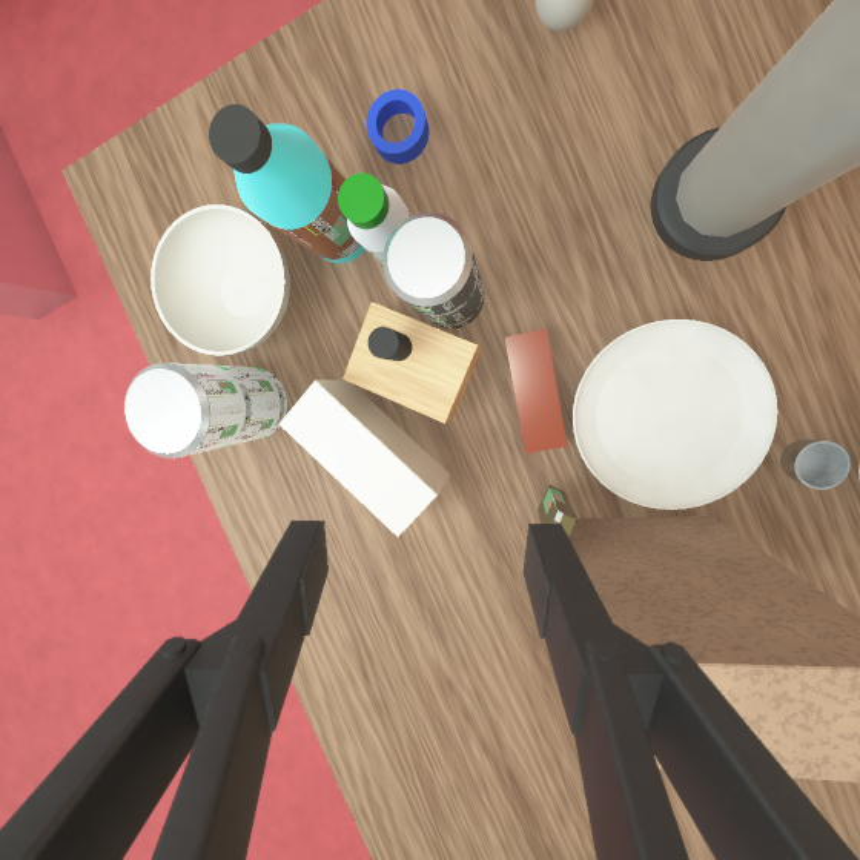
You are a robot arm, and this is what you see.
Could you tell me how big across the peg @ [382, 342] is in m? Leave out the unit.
0.02
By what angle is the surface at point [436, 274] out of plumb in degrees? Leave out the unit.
90
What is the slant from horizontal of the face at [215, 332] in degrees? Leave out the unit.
43
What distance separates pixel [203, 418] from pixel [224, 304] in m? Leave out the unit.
0.16
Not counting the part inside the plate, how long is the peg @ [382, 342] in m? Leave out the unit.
0.05
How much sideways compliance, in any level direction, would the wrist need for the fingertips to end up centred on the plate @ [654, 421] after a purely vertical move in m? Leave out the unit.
0.15
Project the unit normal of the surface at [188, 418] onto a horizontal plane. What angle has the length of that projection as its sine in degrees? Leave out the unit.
0
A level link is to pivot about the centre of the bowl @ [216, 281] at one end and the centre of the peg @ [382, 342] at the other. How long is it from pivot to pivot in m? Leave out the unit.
0.16
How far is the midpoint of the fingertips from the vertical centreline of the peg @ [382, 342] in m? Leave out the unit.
0.10
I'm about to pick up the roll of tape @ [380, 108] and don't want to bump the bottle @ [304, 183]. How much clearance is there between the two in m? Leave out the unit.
0.04
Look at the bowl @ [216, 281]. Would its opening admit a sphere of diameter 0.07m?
Yes.
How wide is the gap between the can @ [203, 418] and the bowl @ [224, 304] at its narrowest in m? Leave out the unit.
0.01
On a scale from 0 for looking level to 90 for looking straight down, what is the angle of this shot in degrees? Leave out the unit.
79
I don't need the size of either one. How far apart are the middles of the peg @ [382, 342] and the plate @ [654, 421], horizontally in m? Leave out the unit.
0.22
